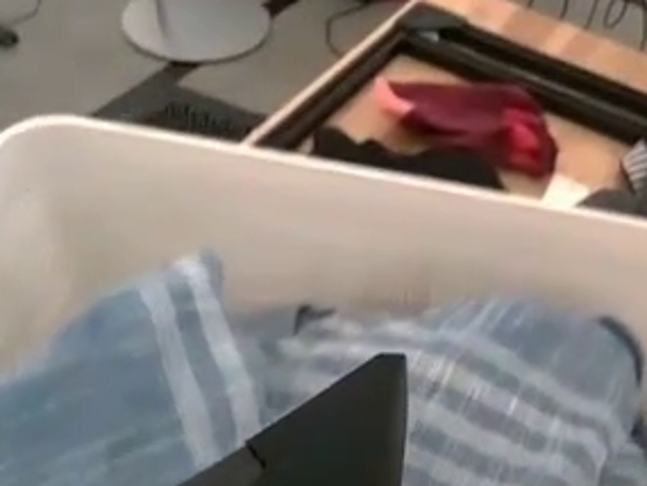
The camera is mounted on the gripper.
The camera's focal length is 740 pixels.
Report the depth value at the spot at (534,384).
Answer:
27.6 cm.
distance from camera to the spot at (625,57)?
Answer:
78.3 cm.
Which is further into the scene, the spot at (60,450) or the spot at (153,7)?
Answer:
The spot at (153,7).
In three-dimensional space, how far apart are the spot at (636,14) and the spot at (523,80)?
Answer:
195.2 cm.
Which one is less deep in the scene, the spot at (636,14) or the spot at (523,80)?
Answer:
The spot at (523,80).
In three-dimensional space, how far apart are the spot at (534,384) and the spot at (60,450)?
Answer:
16.2 cm.
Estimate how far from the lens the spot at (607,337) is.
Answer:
30.6 cm.
